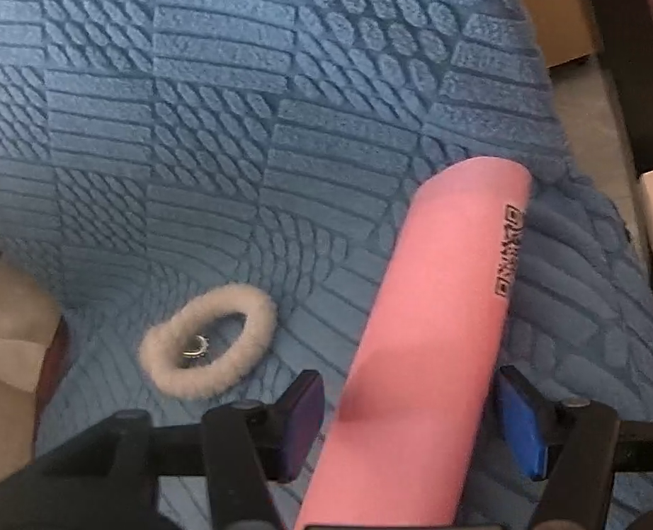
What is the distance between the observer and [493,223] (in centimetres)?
14.9

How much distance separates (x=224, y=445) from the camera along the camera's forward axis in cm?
8.2

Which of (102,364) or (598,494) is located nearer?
(598,494)

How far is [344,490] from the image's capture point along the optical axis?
0.124m

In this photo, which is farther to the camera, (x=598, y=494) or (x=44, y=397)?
(x=44, y=397)

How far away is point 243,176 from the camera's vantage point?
0.729ft

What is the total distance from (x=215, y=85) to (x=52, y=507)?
16.7 centimetres

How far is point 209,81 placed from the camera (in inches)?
7.59

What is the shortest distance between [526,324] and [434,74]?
0.092 meters

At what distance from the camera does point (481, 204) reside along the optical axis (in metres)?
0.152

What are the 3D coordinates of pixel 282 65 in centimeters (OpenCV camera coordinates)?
(-1.8, -7.3, 18.6)

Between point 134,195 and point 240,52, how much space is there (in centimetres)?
10.0

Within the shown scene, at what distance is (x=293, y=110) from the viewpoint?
0.647 ft

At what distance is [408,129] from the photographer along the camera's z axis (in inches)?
7.66

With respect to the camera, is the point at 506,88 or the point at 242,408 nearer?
the point at 242,408

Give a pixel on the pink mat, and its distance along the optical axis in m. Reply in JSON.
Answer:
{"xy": [434, 358], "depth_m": 0.132}

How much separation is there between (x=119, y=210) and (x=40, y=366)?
14.8 cm

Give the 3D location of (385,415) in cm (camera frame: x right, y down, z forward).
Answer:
(1.4, 3.8, 12.9)
